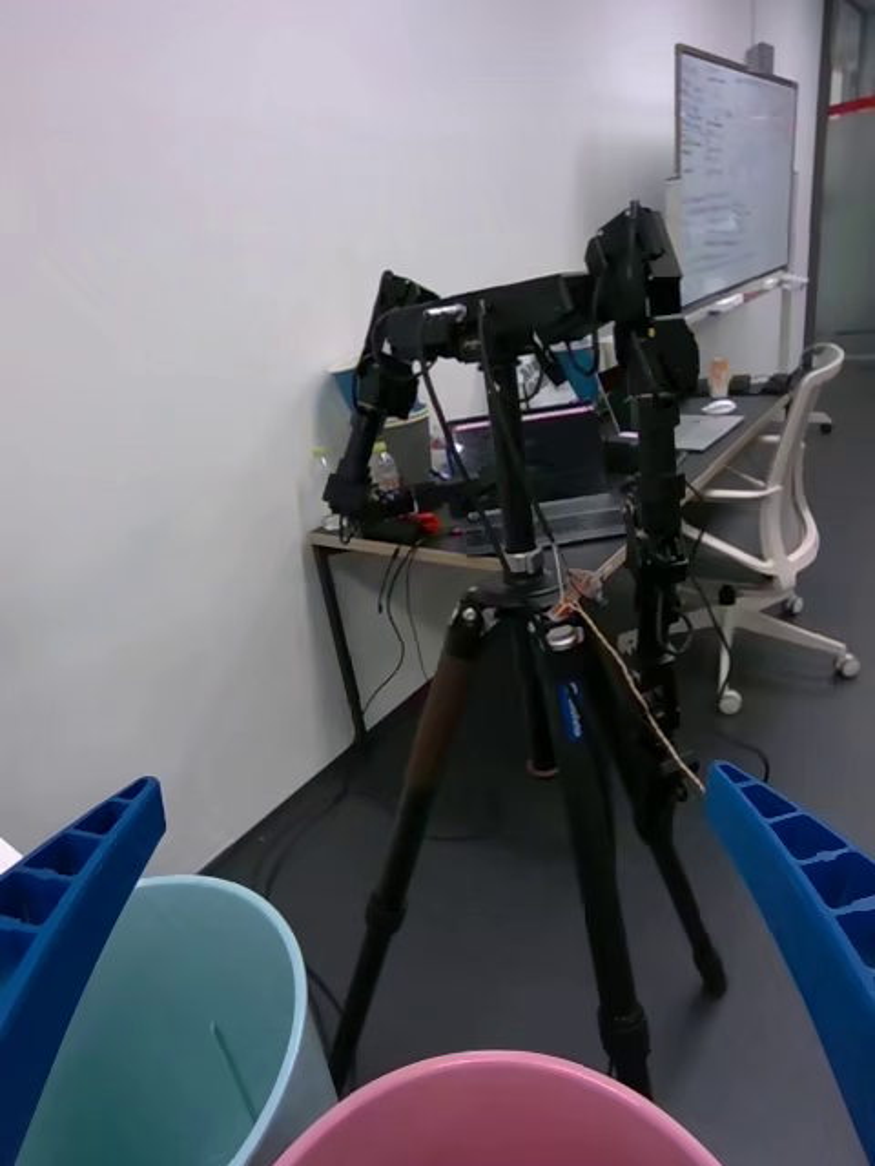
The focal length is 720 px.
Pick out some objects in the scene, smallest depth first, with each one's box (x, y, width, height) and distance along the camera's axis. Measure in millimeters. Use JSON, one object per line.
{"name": "pink cup", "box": [277, 1051, 441, 115], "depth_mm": 242}
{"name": "light blue cup", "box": [18, 876, 317, 290], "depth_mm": 375}
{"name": "black tripod", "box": [330, 359, 396, 738], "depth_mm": 708}
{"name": "laptop", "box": [450, 404, 175, 152], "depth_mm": 1696}
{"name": "clear plastic bottle", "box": [370, 441, 31, 53], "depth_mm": 1820}
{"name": "clear plastic bottle", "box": [308, 446, 33, 86], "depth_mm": 1821}
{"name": "white office chair", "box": [684, 344, 176, 370], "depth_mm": 1992}
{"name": "laptop", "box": [674, 414, 70, 40], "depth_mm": 2090}
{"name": "white computer mouse", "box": [702, 397, 34, 18], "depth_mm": 2313}
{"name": "whiteboard", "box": [676, 46, 121, 260], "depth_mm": 3067}

